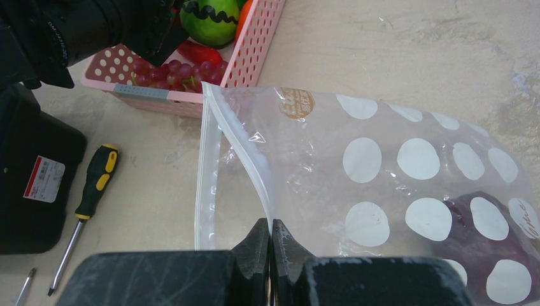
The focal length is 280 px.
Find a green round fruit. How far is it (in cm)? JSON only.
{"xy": [209, 16], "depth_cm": 35.2}
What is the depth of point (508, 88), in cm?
29.4
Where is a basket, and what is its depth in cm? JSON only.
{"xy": [107, 72], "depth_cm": 37.8}
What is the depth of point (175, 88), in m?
0.365
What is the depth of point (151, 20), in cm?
28.6
